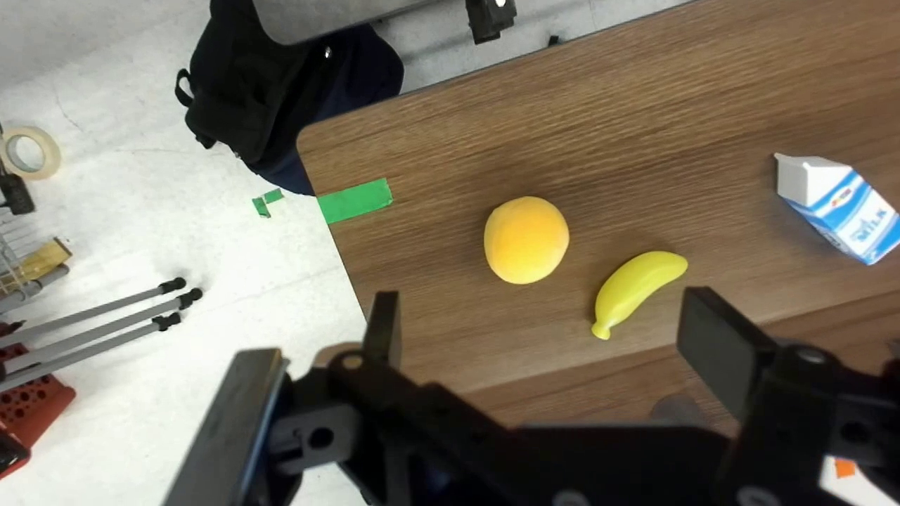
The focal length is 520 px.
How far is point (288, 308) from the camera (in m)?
1.307
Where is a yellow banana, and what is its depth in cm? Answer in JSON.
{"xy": [654, 268], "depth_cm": 43.1}
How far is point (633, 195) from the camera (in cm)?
43.5
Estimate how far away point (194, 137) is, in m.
1.154
